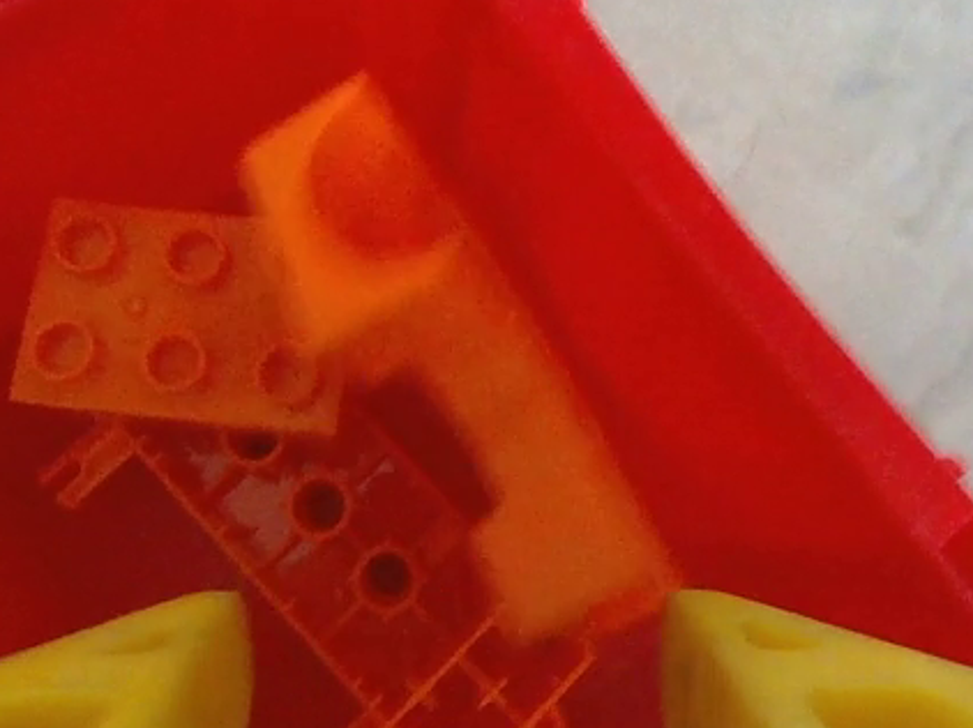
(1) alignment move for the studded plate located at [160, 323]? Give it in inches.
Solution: left 1.6 in, up 0.5 in
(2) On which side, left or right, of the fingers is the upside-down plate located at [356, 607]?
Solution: left
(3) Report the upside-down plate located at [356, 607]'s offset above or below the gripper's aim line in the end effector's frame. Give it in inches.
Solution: down 1.3 in
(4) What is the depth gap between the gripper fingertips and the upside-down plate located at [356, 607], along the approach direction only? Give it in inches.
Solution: 1.5 in
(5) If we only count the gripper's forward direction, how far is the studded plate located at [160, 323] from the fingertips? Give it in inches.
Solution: 1.8 in
